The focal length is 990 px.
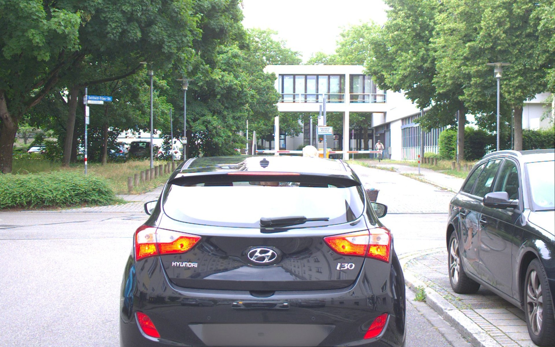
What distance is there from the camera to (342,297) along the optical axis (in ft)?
18.6

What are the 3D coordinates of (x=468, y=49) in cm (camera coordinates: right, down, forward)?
(857, -531, 4403)

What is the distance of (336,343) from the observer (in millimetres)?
5721

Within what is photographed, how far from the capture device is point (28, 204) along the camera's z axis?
25.1 m

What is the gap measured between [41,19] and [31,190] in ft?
17.7

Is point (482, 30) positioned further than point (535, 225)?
Yes

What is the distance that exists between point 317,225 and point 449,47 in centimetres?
4276

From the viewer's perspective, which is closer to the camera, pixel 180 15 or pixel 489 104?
pixel 180 15

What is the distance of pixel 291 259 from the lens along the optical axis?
18.5 feet

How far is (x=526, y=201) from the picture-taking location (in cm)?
796

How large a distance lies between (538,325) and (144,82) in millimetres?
41967

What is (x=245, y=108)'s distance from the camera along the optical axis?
60.0m

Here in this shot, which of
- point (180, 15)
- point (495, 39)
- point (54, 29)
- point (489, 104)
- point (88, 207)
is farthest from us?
point (489, 104)

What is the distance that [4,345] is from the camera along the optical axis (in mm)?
7901

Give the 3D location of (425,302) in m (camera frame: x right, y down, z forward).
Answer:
(1.50, 1.31, 9.92)

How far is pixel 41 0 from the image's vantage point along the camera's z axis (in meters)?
27.9

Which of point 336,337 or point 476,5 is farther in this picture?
point 476,5

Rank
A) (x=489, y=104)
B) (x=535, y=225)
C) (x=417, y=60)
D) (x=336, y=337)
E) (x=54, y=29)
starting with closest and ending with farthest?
(x=336, y=337) < (x=535, y=225) < (x=54, y=29) < (x=417, y=60) < (x=489, y=104)

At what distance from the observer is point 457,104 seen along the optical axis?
52733 mm

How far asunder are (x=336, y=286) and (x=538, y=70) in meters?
39.1

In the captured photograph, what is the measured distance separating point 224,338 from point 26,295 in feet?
18.1

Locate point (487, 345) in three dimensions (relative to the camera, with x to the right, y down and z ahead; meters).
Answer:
(1.61, 1.32, 7.52)

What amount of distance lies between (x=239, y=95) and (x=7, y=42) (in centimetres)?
3160
